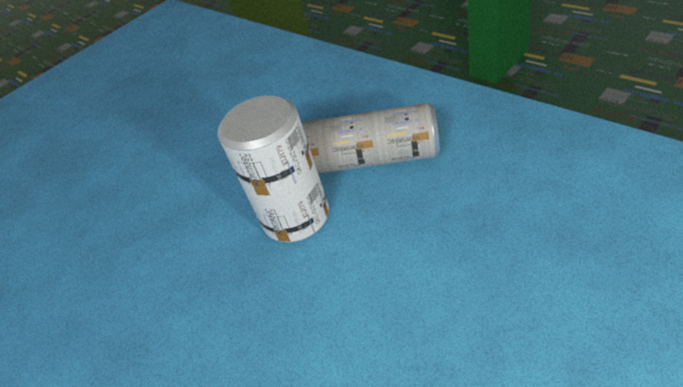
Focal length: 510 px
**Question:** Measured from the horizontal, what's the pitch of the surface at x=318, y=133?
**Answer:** Approx. 21 degrees.

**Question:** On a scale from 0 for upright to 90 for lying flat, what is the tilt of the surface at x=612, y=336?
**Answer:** Approx. 90 degrees.

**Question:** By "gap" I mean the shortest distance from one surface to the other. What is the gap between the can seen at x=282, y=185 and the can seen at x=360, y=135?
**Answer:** Approx. 1 cm.

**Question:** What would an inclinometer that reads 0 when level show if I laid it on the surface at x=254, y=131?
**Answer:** Approx. 0 degrees.

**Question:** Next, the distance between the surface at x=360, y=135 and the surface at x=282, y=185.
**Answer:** Approx. 11 cm.

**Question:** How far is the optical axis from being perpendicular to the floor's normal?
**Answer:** Approx. 45 degrees.

